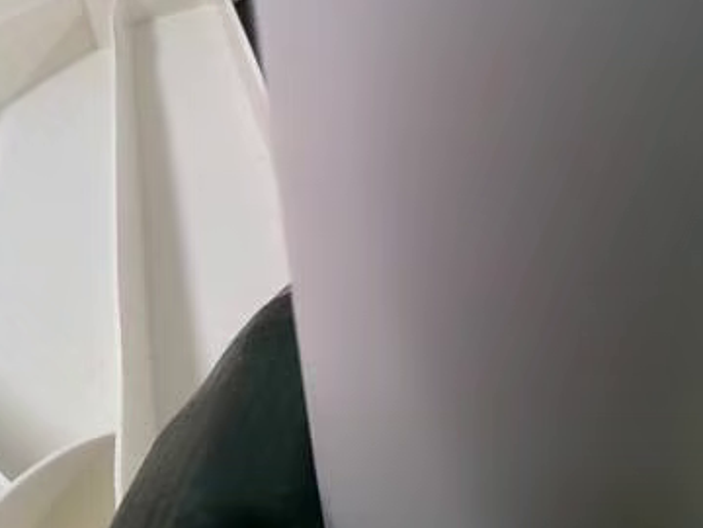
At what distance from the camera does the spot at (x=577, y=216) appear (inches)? 2.1 inches
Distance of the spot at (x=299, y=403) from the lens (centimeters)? 6.5 centimeters
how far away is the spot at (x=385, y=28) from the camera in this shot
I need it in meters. 0.053 meters
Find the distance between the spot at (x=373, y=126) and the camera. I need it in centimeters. 5.7 centimeters
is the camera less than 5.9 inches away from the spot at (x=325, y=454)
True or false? True
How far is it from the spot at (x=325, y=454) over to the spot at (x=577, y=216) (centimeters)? 2.7 centimeters
